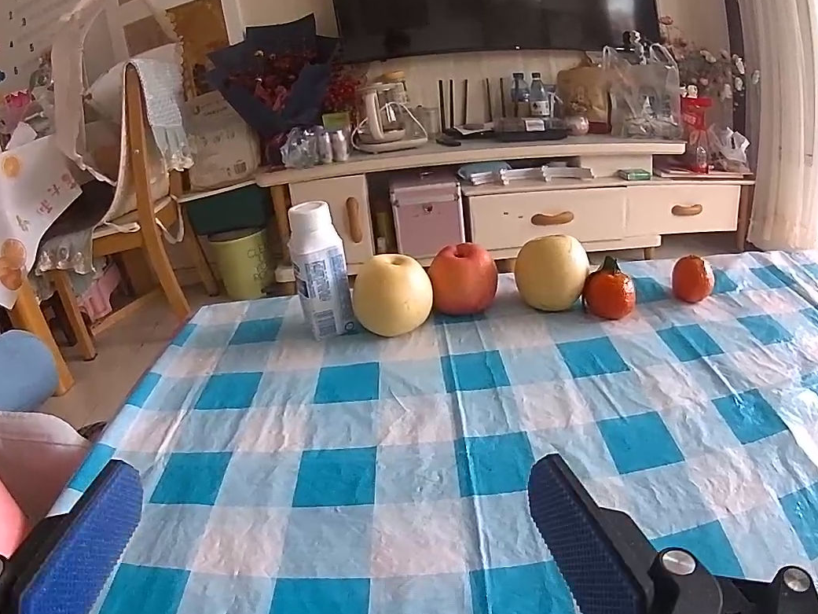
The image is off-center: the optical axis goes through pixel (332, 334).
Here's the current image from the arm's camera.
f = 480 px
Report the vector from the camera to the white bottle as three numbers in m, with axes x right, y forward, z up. (-0.021, 0.452, 0.076)
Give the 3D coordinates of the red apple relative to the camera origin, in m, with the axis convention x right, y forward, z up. (0.124, 0.465, 0.055)
